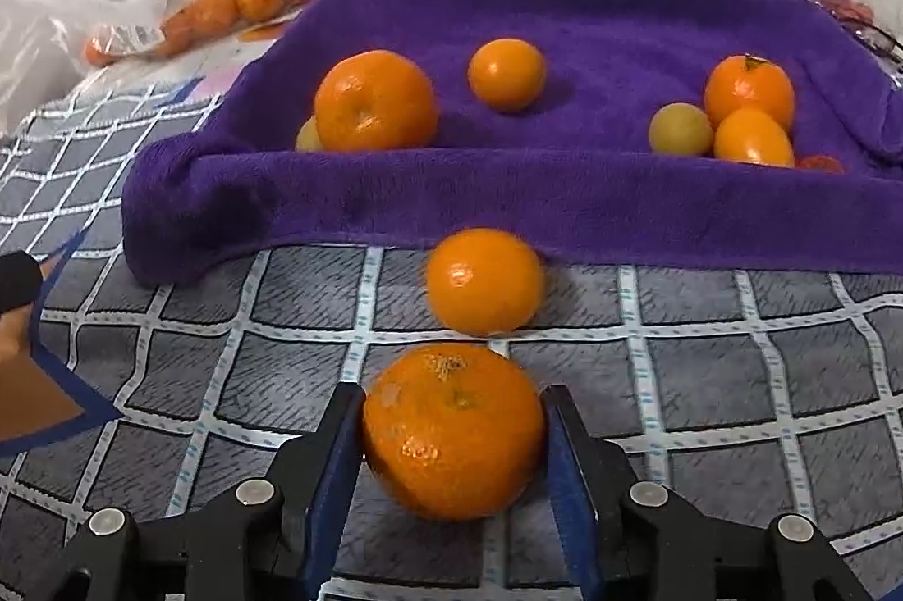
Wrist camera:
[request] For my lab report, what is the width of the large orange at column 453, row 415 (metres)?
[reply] Approximately 0.038 metres
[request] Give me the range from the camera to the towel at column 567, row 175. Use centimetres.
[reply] Approximately 14.6 centimetres
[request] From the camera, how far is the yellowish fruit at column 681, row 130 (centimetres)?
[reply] Approximately 17.3 centimetres
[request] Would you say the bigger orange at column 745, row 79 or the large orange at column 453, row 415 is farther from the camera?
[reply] The bigger orange
